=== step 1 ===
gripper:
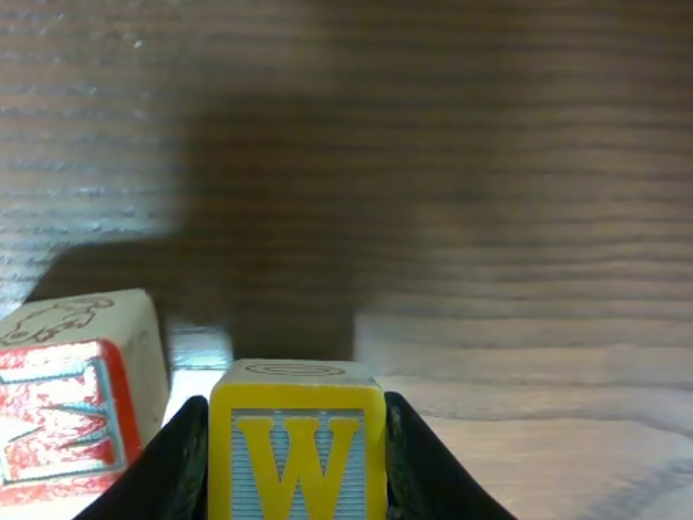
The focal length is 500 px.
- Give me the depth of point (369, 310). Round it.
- 12 cm.
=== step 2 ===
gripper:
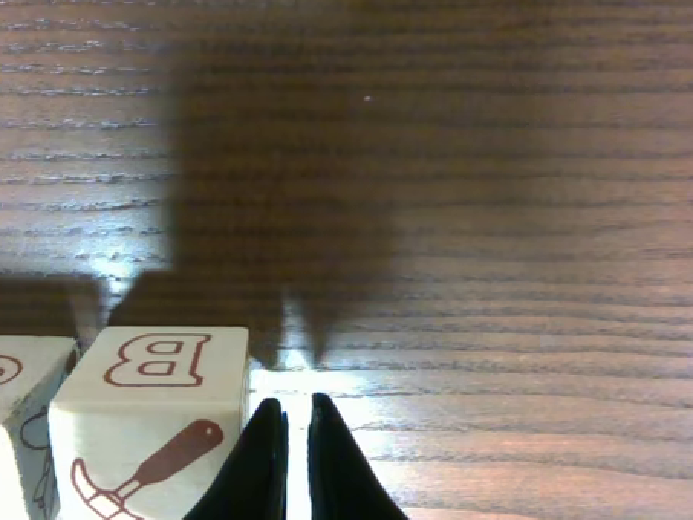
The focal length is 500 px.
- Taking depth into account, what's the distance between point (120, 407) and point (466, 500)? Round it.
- 9 cm.
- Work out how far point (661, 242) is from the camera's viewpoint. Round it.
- 11 cm.
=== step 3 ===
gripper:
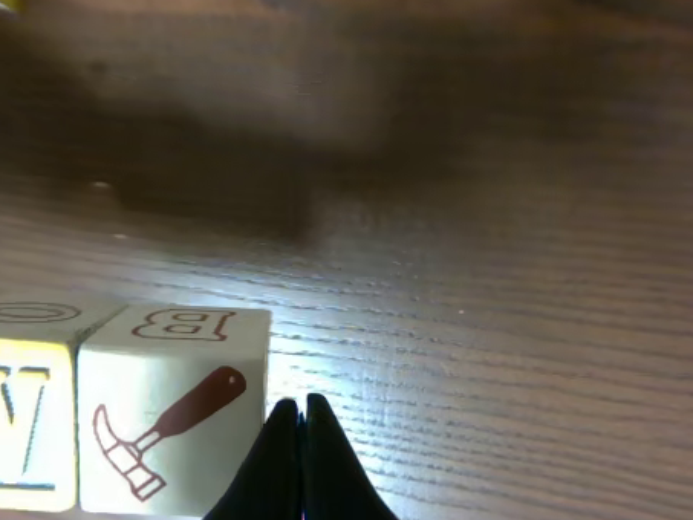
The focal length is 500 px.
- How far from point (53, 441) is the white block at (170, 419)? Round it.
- 2 cm.
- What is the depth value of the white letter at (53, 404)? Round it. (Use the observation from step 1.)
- 8 cm.
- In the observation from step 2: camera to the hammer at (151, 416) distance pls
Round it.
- 8 cm.
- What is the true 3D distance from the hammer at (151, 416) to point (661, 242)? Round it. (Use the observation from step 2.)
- 11 cm.
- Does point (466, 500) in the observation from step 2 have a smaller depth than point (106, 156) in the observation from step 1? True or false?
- False.
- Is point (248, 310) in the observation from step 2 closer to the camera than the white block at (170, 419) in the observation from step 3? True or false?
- False.
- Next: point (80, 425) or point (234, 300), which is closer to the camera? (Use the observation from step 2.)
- Point (80, 425).
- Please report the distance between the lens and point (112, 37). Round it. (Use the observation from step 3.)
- 14 cm.
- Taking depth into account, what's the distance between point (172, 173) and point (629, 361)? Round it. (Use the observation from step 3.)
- 14 cm.
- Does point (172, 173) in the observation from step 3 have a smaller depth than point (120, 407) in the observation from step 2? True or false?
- False.
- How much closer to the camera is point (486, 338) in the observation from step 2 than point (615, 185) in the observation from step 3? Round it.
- 3 cm.
